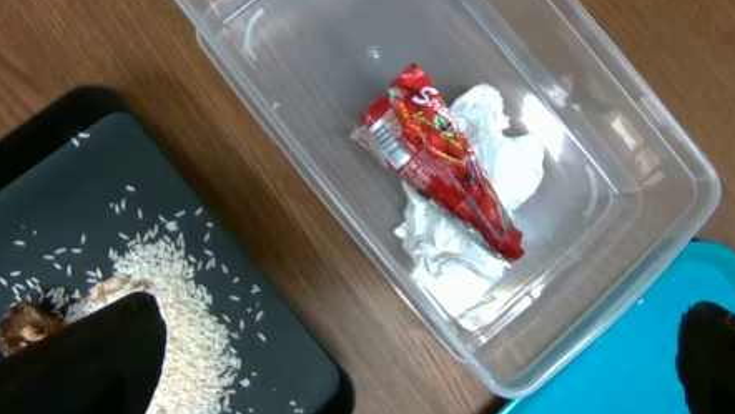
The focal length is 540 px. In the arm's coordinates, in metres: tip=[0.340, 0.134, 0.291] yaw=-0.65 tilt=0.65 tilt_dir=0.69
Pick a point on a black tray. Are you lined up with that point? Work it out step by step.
Black tray: at (32, 195)
Spot straight below the gripper: (350, 252)
Offset right in the picture ≈ -0.212 m
Offset up in the picture ≈ 0.035 m
Picture right, in the arm's axes = (cos(yaw), sin(yaw)) = (cos(-0.65), sin(-0.65)) = (0.796, -0.605)
Picture up, in the arm's axes = (-sin(yaw), cos(yaw)) = (0.605, 0.796)
Move = offset right × picture right + offset up × picture up = -0.212 × (0.796, -0.605) + 0.035 × (0.605, 0.796) = (-0.148, 0.156) m
New position = tip + move = (0.340, 0.134) + (-0.148, 0.156) = (0.192, 0.290) m
Length of the move = √((-0.148)² + 0.156²) = 0.215 m
Lined up (within 0.02 m)? 0.215 ≥ 0.02, so no
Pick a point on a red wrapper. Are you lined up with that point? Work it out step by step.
Red wrapper: at (413, 137)
Spot straight below the gripper: (350, 252)
Offset right in the picture ≈ 0.034 m
Offset up in the picture ≈ 0.073 m
Picture right, in the arm's axes = (cos(yaw), sin(yaw)) = (cos(-0.65), sin(-0.65)) = (0.796, -0.605)
Picture up, in the arm's axes = (-sin(yaw), cos(yaw)) = (0.605, 0.796)
Move = offset right × picture right + offset up × picture up = 0.034 × (0.796, -0.605) + 0.073 × (0.605, 0.796) = (0.071, 0.038) m
New position = tip + move = (0.340, 0.134) + (0.071, 0.038) = (0.411, 0.172) m
Length of the move = √(0.071² + 0.038²) = 0.081 m
Lined up (within 0.02 m)? 0.081 ≥ 0.02, so no
